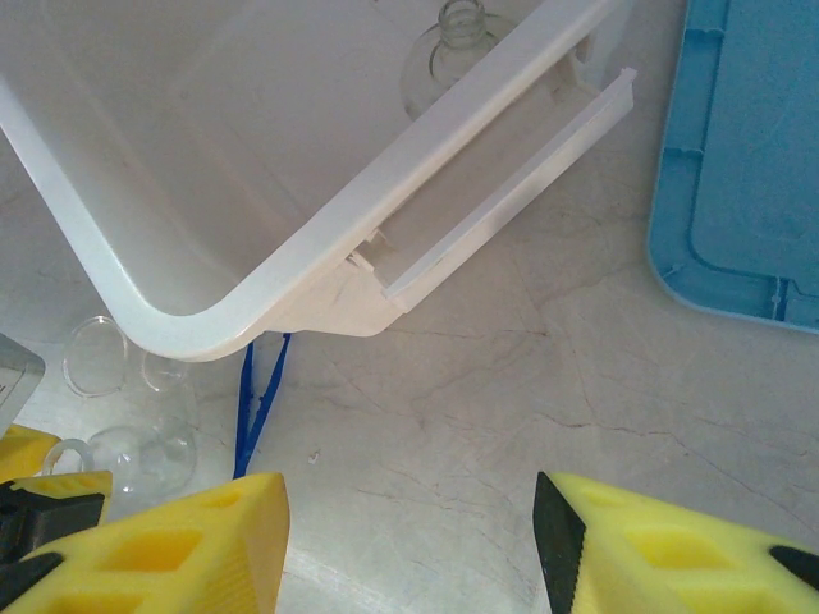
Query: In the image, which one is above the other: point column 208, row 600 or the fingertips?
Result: the fingertips
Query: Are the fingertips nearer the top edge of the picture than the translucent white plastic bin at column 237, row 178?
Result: no
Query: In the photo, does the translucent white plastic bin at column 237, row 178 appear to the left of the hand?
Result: yes
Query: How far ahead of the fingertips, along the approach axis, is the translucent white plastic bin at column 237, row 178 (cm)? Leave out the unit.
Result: 29.8
